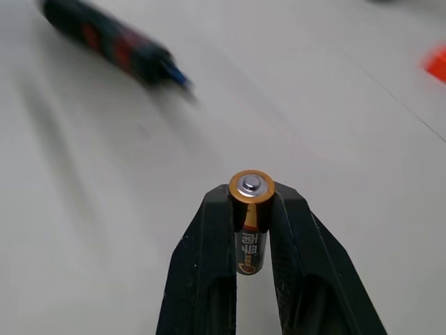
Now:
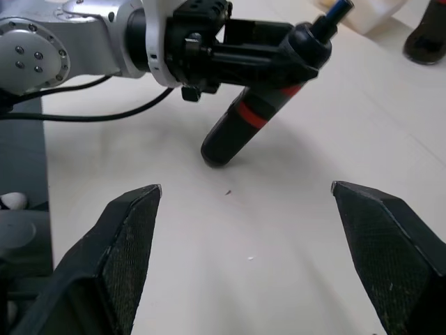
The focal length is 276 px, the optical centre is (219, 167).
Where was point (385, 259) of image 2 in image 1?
on the gripper
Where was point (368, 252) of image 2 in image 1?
on the gripper
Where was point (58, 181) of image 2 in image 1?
out of view
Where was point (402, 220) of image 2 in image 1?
on the gripper
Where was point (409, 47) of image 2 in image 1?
out of view
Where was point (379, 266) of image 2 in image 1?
on the gripper
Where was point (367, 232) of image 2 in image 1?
on the gripper
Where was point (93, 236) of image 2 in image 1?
on the gripper
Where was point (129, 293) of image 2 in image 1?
on the gripper
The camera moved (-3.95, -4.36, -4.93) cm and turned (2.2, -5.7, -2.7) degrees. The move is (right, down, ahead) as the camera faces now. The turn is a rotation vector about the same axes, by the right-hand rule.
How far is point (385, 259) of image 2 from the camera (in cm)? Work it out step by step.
In image 1: it moves with the camera, so can't triangulate
Depth ≈ 7.1 cm
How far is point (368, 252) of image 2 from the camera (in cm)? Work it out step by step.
In image 1: it moves with the camera, so can't triangulate
Depth ≈ 7.9 cm
